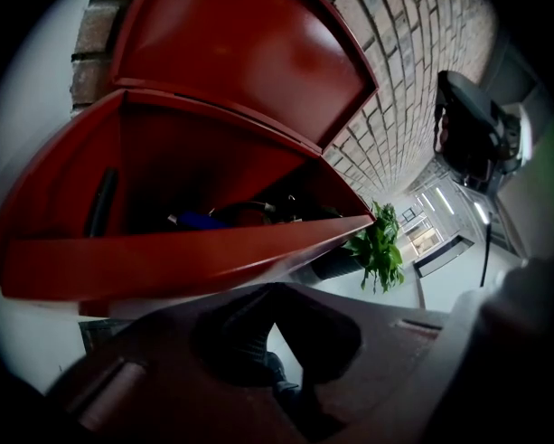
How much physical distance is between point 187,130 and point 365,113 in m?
0.41

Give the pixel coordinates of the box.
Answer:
(168, 253)

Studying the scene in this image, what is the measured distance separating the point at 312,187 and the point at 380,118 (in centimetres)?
36.0

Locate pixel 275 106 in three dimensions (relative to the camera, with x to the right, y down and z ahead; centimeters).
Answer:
(-0.2, -16.7, 16.2)

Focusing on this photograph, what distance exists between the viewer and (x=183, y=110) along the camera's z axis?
0.10 meters

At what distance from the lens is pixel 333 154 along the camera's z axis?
382mm

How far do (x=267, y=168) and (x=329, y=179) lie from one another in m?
0.13

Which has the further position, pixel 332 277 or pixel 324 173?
pixel 332 277

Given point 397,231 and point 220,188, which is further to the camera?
point 397,231

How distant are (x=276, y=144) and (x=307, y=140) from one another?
67 mm

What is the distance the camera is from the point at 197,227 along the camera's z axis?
15.0 centimetres

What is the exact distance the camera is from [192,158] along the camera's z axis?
0.538 ft

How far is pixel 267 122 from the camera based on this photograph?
0.17 meters

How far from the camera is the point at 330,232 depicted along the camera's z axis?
10.3cm

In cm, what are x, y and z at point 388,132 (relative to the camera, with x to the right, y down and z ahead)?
(44.2, -35.3, 39.3)

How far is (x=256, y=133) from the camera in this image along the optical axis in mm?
176

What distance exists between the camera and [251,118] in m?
0.15

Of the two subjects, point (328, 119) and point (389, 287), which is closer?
point (328, 119)
